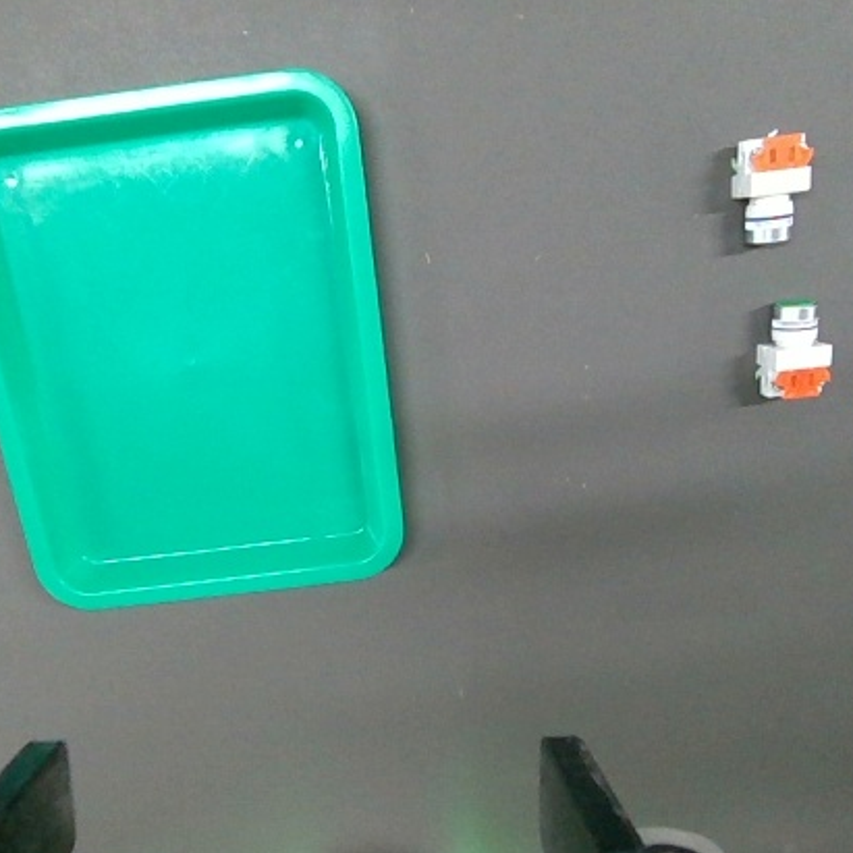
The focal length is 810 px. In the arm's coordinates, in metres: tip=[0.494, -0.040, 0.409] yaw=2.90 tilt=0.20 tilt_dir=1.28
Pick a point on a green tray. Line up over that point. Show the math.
Green tray: at (160, 245)
Spot straight below the gripper: (349, 406)
Offset right in the picture ≈ -0.121 m
Offset up in the picture ≈ 0.110 m
Picture right, in the arm's axes = (cos(yaw), sin(yaw)) = (cos(2.90), sin(2.90)) = (-0.971, 0.239)
Picture up, in the arm's axes = (-sin(yaw), cos(yaw)) = (-0.239, -0.971)
Move = offset right · picture right + offset up · picture up = -0.121 · (-0.971, 0.239) + 0.110 · (-0.239, -0.971) = (0.091, -0.136) m
New position = tip + move = (0.494, -0.040) + (0.091, -0.136) = (0.585, -0.176) m
Distance to move = √(0.091² + (-0.136)²) = 0.164 m
Lined up before moving (within 0.02 m)? 0.164 ≥ 0.02, so no
